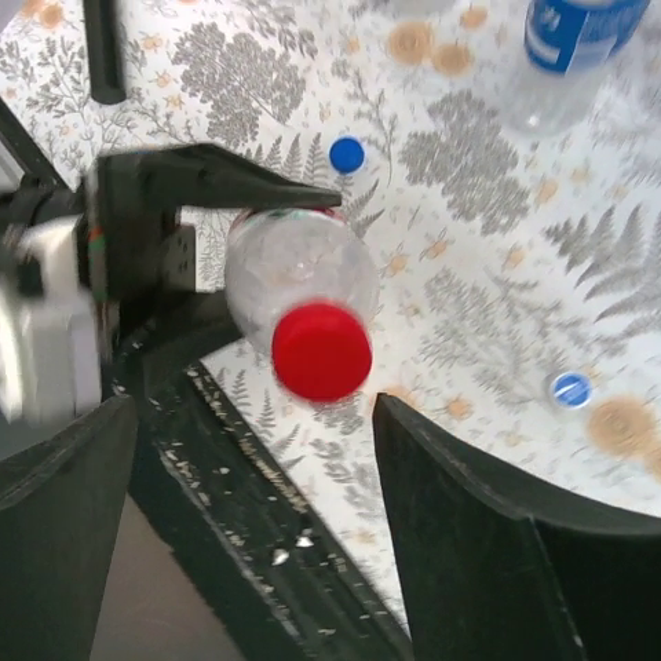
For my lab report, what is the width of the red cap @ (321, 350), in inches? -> approximately 1.2 inches
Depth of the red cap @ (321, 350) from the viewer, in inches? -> approximately 6.5 inches
